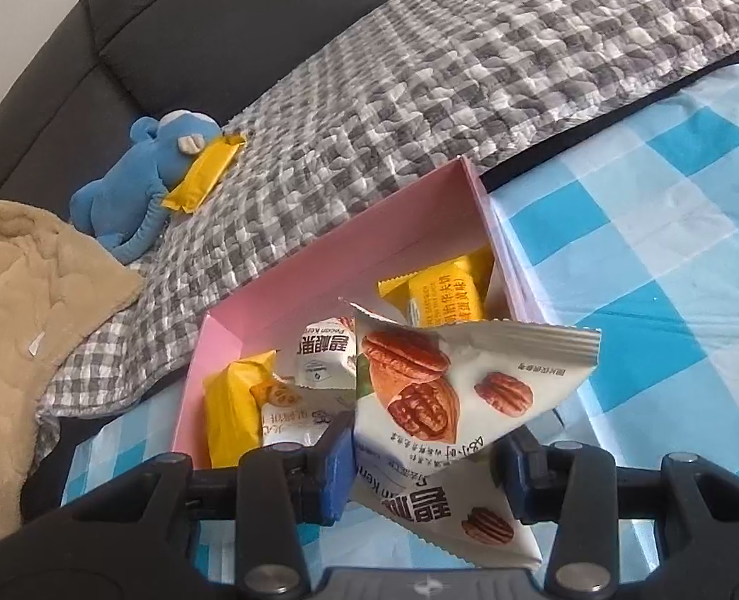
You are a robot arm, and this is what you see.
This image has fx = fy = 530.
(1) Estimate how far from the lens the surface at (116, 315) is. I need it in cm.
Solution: 62.2
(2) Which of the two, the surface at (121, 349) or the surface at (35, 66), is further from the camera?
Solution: surface at (35, 66)
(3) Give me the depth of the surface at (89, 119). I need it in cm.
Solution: 87.5
